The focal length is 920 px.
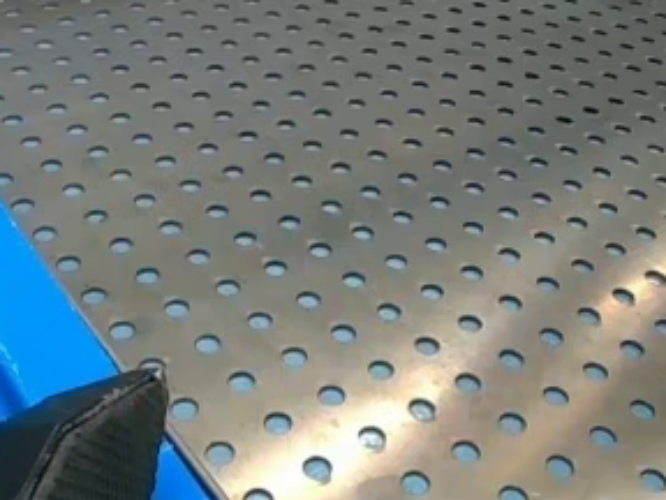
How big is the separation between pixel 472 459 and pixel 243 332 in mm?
62

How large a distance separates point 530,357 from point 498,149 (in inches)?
3.83

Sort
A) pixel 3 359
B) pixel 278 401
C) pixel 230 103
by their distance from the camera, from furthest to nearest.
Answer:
pixel 230 103, pixel 278 401, pixel 3 359

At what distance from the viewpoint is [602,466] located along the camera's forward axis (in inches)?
7.73

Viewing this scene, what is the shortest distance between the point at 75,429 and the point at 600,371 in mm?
166

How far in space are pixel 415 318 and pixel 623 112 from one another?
149mm

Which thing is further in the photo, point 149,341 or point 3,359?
point 149,341

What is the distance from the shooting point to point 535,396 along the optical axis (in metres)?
0.212

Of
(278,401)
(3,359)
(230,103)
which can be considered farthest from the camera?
(230,103)

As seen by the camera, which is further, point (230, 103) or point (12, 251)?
point (230, 103)

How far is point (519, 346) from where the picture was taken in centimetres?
22.5

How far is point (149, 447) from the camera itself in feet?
0.328

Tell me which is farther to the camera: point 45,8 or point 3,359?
point 45,8

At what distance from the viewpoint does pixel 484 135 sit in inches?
12.00

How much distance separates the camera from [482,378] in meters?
0.215

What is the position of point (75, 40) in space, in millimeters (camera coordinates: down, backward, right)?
(-75, -332, -92)

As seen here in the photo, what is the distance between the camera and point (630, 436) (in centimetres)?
20.4

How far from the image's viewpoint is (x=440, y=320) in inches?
9.06

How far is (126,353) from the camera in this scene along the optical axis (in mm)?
211

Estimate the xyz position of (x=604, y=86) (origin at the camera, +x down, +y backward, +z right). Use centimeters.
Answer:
(-6.2, -34.5, 10.5)

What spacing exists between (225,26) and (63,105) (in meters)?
0.082

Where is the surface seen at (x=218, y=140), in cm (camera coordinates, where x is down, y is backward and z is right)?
(-3.4, -28.7, -3.5)

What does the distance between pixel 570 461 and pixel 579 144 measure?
0.142m
